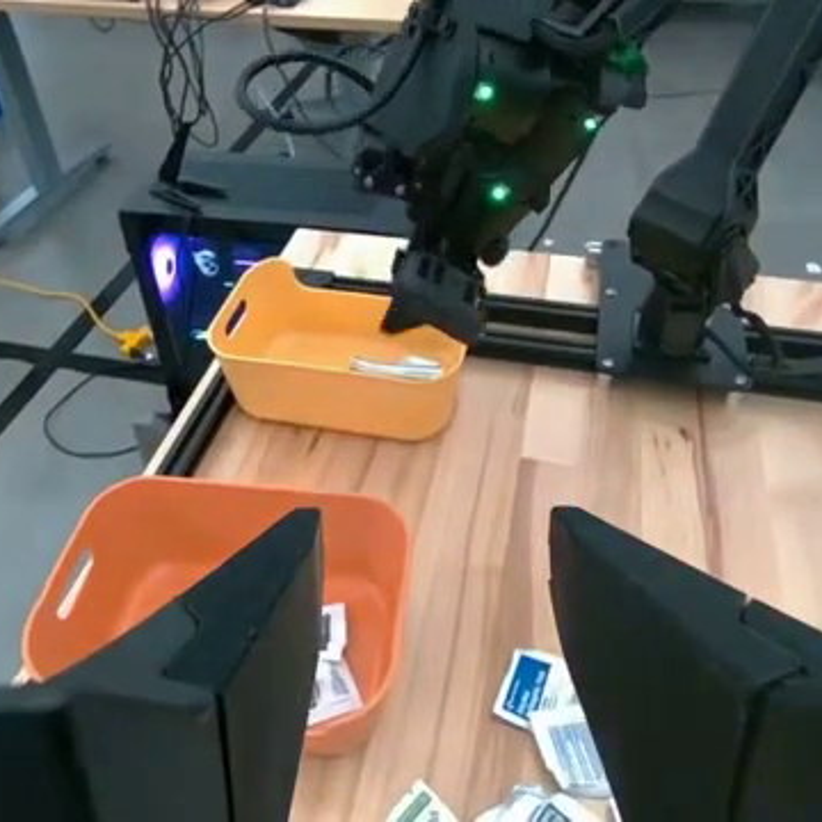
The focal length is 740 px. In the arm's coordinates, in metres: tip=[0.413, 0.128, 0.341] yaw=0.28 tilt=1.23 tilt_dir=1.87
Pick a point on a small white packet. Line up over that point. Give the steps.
Small white packet: at (537, 688)
Where the gripper would land: below the picture
Error right in the picture ≈ 0.073 m
Error up in the picture ≈ 0.167 m
Picture right, in the arm's axes = (cos(yaw), sin(yaw)) = (cos(0.28), sin(0.28)) = (0.961, 0.276)
Picture up, in the arm's axes = (-sin(yaw), cos(yaw)) = (-0.276, 0.961)
Move = error right * picture right + error up * picture up = 0.073 * (0.961, 0.276) + 0.167 * (-0.276, 0.961) = (0.024, 0.181) m
New position = tip + move = (0.413, 0.128) + (0.024, 0.181) = (0.437, 0.309) m
Distance to move = sqrt(0.024^2 + 0.181^2) = 0.183 m
Already lined up (within 0.02 m)? 0.183 >= 0.02, so no
